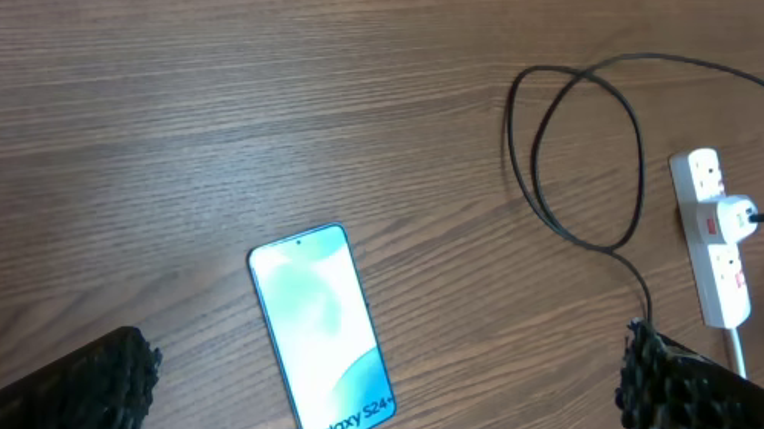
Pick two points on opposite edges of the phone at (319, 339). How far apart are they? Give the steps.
True span ≈ 7.4 cm
Opposite edges: (275, 353), (370, 324)
Span in the image = √((370 - 275)² + (353 - 324)²) = 99 px
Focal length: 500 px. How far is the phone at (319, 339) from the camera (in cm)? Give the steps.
Distance from the camera = focal length · true span / span in the image = 500 · 7.4 / 99 = 37.4 cm
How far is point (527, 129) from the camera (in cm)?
49.1
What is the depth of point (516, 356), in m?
0.46
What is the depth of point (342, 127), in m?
0.40
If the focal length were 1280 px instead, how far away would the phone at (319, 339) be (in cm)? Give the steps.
Distance from the camera = focal length · true span / span in the image = 1280 · 7.4 / 99 = 95.7 cm
